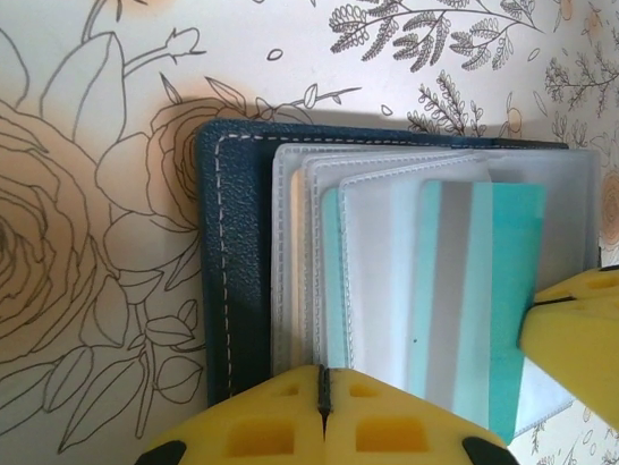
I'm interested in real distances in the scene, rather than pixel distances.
[INFO] distance the spot at [221, 231] to the spot at [251, 405]: 3 centimeters
[INFO] which farther the spot at [140, 78] vs the spot at [596, 70]: the spot at [596, 70]
[INFO] estimated depth of the spot at [99, 434]: 8 centimeters
